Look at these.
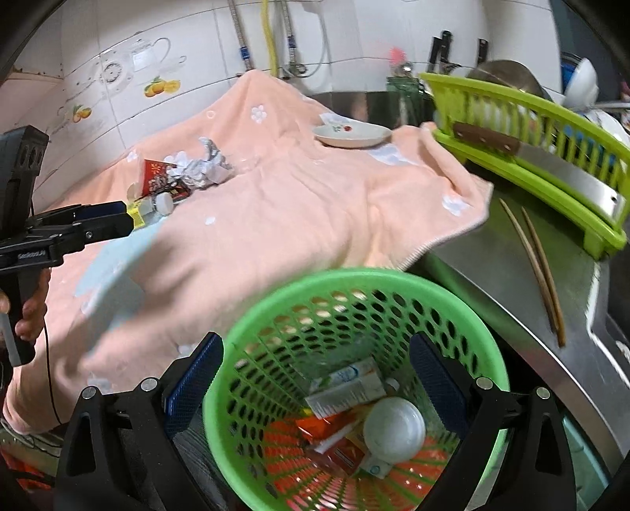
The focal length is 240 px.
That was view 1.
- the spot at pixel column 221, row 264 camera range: 25.1 cm
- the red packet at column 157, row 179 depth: 37.7 cm
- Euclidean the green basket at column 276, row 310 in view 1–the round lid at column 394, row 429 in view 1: 20.6 cm
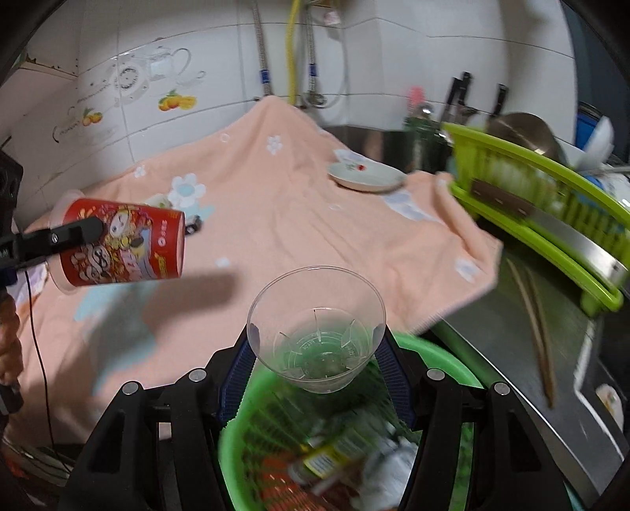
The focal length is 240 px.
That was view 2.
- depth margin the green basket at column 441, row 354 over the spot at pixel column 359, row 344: 9.7 cm
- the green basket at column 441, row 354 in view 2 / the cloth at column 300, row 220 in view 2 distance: 28.8 cm
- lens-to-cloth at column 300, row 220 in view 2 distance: 39.1 cm
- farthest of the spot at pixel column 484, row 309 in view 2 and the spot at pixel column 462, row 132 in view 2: the spot at pixel column 462, row 132 in view 2
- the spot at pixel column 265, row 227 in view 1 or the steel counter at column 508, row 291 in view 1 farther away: the spot at pixel column 265, row 227 in view 1
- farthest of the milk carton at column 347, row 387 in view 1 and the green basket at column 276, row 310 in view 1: the milk carton
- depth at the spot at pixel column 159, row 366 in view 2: 19.9 cm
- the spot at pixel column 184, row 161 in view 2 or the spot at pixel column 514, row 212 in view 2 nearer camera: the spot at pixel column 514, row 212 in view 2
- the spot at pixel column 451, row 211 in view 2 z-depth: 34.5 cm
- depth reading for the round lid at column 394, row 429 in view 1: 23.7 cm
